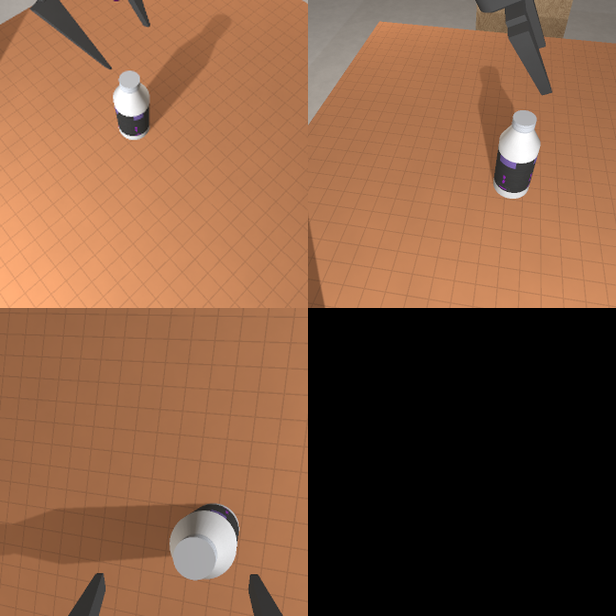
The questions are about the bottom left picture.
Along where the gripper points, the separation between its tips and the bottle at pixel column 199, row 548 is 6.5 cm.
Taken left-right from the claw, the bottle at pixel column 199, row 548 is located 1.5 cm to the right.
